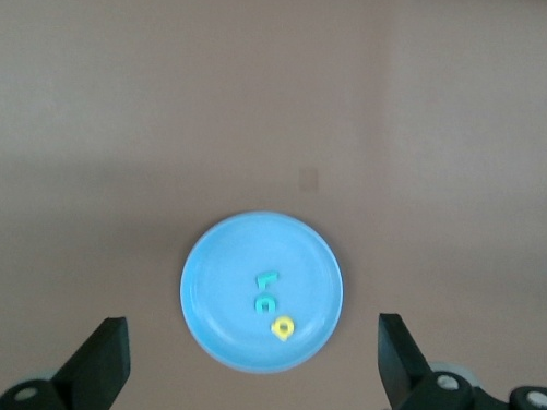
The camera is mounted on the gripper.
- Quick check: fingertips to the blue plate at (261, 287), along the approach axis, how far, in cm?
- 35.8 cm more.
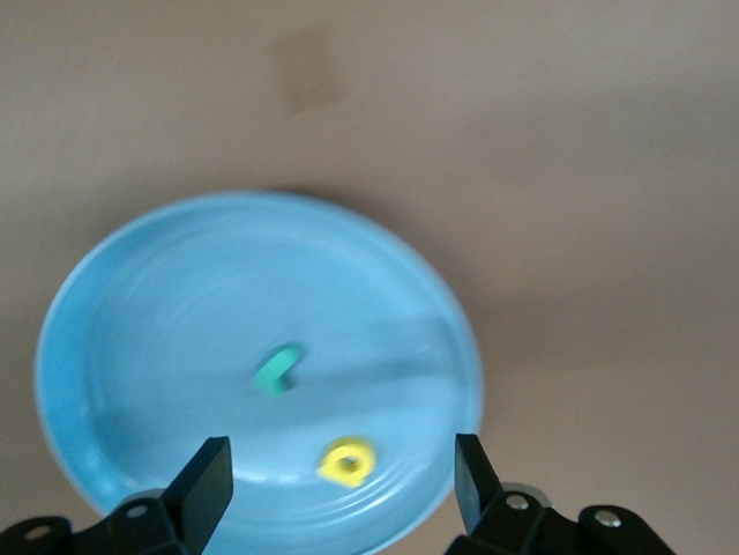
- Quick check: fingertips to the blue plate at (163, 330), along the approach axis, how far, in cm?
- 4.9 cm more.
